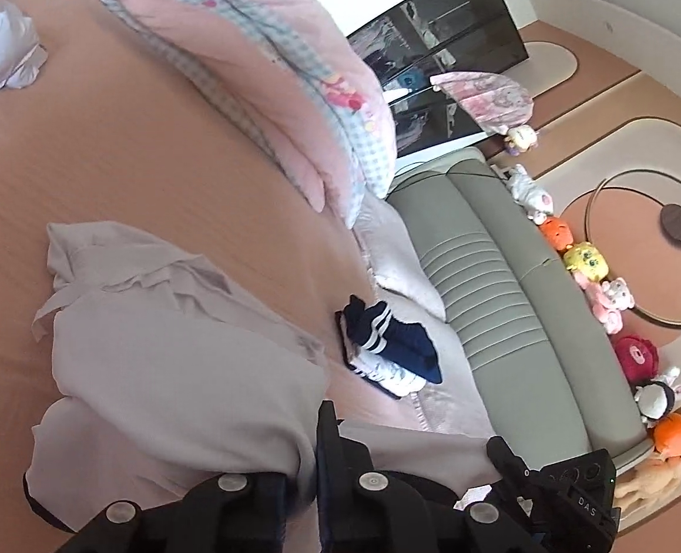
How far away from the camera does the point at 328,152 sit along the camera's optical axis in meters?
0.803

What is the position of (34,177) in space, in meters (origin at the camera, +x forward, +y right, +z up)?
(0.242, -0.284, 0.106)

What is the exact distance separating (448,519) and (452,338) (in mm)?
1109

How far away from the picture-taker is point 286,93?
69.5cm

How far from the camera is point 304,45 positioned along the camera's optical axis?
67.0 centimetres

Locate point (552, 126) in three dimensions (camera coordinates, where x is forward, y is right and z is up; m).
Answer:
(1.577, 1.144, 0.824)

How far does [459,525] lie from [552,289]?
1280 millimetres

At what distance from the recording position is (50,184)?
0.258 m

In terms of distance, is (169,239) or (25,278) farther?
(169,239)

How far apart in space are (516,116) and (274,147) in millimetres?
1475

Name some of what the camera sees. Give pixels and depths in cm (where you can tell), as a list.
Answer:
- pale grey garment (165, 360)
- headboard (499, 290): 119.0 cm
- pink quilt (259, 67): 64.5 cm

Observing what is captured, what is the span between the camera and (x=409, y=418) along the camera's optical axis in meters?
0.687

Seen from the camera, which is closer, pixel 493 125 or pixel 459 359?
pixel 459 359

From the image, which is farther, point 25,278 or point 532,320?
point 532,320

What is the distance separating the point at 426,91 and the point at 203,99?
6.011 feet

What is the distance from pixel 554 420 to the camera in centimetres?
89.7

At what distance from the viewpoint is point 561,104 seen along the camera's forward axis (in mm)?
1594

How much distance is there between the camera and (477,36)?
179.5 cm
